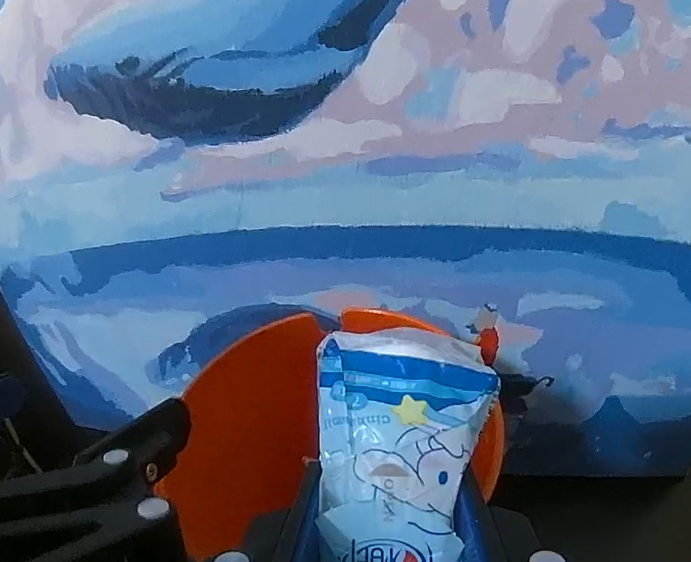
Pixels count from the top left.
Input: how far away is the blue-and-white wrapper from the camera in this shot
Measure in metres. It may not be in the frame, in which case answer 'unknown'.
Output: 0.096 m
